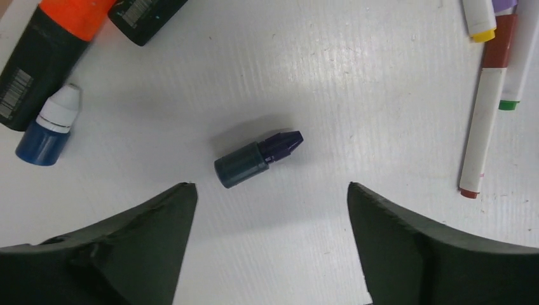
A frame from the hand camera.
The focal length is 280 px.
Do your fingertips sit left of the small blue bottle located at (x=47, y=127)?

no

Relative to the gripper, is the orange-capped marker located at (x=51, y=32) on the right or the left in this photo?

left

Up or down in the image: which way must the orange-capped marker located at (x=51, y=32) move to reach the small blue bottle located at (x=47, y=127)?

down

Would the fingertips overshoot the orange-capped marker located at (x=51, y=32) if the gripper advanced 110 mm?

yes

